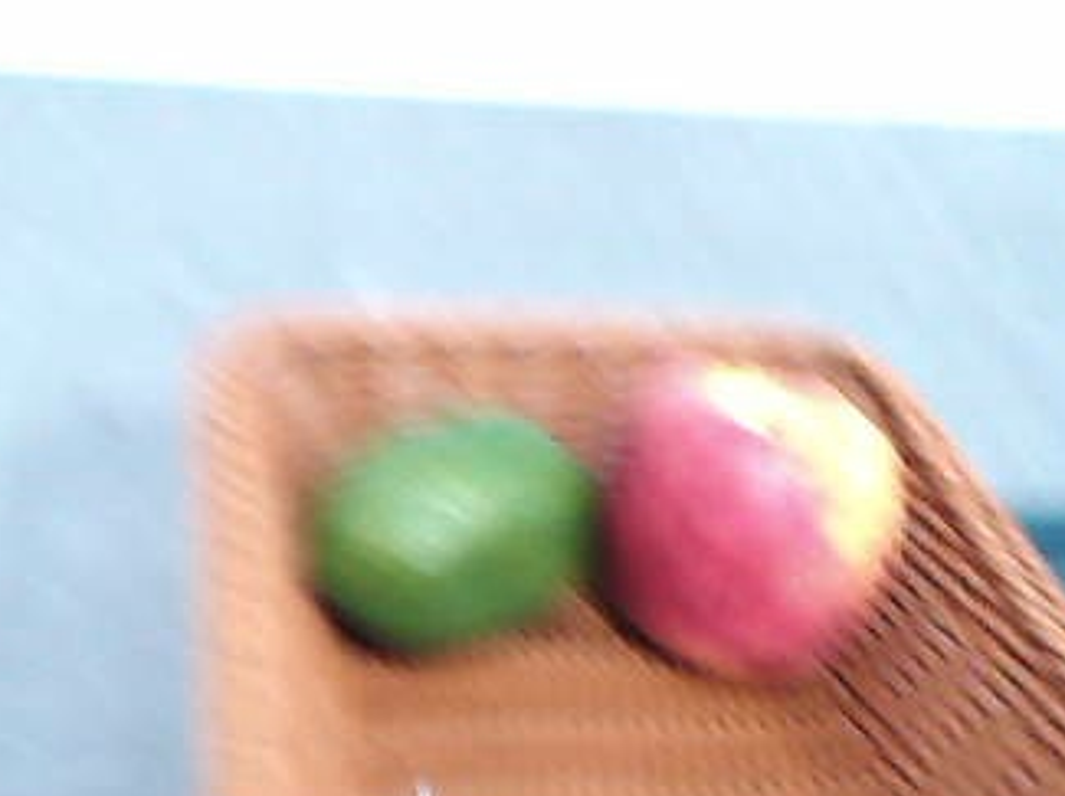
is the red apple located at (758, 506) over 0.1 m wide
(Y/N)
N

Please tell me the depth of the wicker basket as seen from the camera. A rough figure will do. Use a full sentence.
The wicker basket lies at roughly 0.35 m from the camera.

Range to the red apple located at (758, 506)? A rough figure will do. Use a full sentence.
From the look of it, the red apple located at (758, 506) is 0.35 m from the camera.

